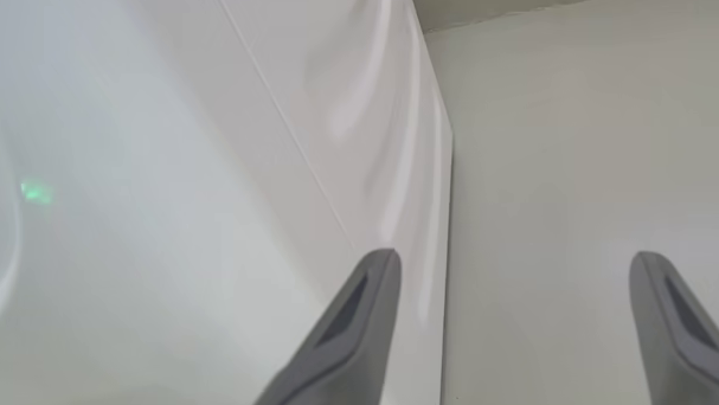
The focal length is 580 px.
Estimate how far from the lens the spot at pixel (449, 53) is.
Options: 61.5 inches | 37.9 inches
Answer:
37.9 inches
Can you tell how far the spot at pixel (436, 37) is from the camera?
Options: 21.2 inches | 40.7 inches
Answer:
40.7 inches
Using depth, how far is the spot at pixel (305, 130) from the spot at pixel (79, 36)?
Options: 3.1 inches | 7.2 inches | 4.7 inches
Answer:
4.7 inches
